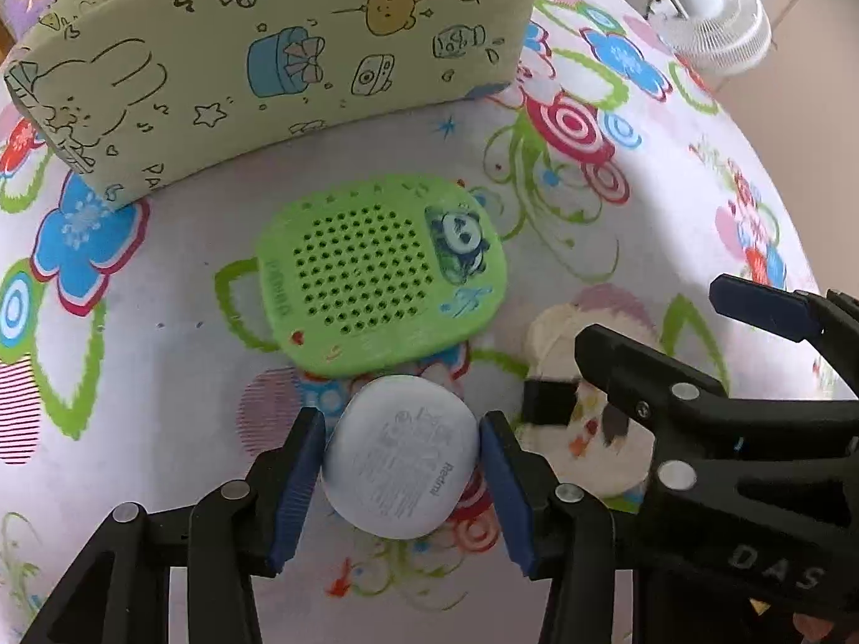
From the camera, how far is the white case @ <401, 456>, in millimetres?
105
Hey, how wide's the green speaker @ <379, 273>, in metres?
0.092
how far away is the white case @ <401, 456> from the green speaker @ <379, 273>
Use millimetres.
64
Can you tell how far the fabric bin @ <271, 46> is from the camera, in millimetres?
100
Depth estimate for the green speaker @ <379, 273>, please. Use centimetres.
13.5
